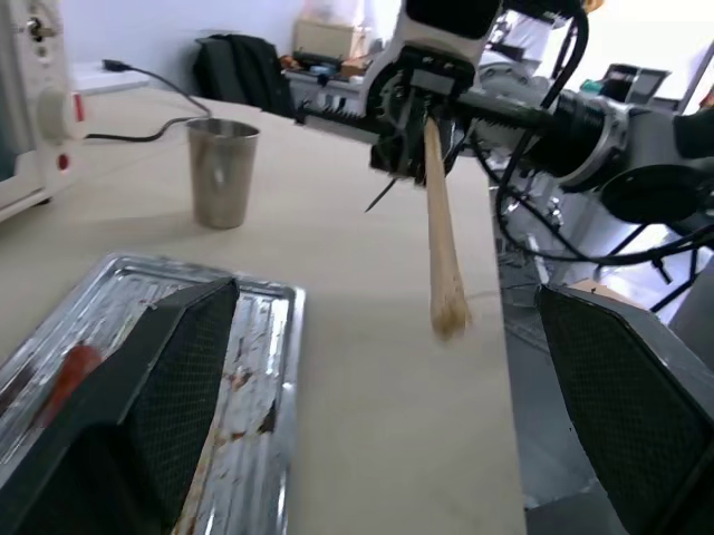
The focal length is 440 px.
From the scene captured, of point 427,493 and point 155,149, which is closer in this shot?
point 427,493

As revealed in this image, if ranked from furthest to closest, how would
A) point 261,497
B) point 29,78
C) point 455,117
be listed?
point 29,78 → point 455,117 → point 261,497

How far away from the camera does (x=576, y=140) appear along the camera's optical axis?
310mm

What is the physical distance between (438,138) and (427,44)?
5.1cm

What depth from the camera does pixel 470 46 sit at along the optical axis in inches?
8.22

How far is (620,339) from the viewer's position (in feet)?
0.235

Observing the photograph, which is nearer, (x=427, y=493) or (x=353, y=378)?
(x=427, y=493)

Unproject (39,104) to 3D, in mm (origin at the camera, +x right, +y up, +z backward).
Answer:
(-231, 124, -318)

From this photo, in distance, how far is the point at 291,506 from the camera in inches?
7.31

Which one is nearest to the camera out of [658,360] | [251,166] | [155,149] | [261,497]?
[658,360]

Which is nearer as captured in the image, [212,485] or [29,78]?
[212,485]

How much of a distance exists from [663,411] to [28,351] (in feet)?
0.877

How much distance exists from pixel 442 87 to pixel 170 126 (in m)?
0.547

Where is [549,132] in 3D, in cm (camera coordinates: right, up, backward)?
(13.7, 9.9, -30.6)

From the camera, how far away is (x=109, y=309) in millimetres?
263

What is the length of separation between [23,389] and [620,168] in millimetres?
388

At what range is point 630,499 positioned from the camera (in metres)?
0.068

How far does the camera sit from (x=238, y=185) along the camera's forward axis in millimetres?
381

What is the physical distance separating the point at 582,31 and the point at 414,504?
256 millimetres

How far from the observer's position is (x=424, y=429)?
0.773 ft

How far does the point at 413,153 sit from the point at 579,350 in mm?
156

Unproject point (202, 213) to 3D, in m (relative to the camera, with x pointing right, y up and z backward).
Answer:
(-0.138, 0.053, -0.396)

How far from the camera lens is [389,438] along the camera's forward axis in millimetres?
226
